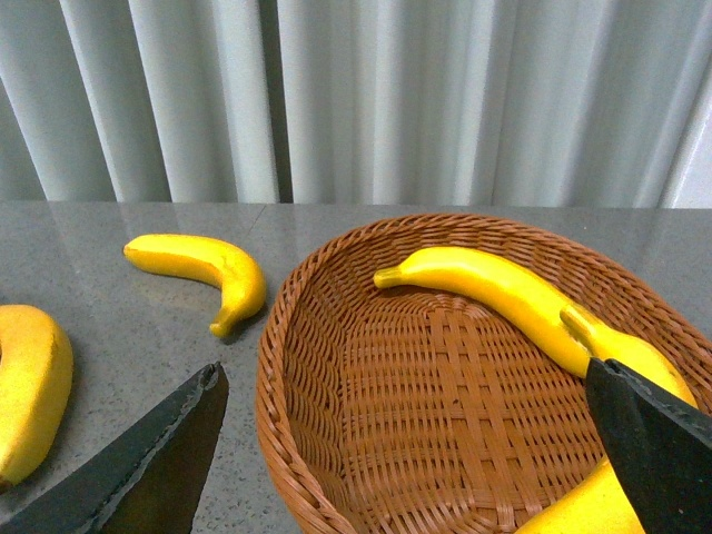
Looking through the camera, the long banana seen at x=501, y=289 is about 34.5 cm away.
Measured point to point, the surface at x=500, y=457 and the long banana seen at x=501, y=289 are 13.5 cm apart.
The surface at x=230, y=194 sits 66.4 cm from the camera.
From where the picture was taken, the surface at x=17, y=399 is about 25.1 cm away.
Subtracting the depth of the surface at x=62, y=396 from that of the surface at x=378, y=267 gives 11.2 cm.
